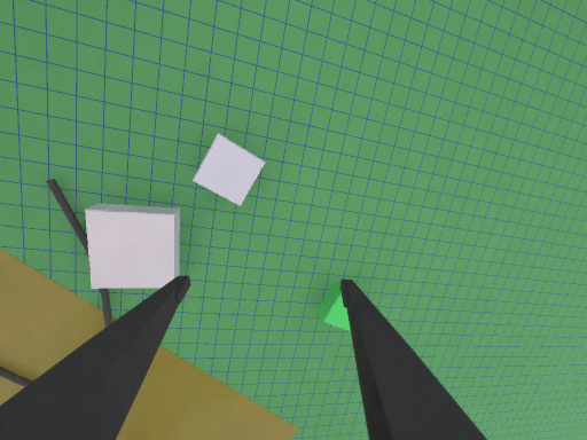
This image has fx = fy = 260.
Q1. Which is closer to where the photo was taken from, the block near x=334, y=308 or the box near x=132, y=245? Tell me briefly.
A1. The box is the nearer one.

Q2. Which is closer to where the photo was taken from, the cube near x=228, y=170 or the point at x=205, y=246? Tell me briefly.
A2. The cube near x=228, y=170 is the nearer one.

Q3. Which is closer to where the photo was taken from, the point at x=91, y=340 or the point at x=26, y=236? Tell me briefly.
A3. The point at x=91, y=340 is the nearer one.

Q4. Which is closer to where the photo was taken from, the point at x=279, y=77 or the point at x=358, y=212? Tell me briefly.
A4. The point at x=279, y=77 is the nearer one.

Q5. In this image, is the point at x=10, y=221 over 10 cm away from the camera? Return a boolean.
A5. True

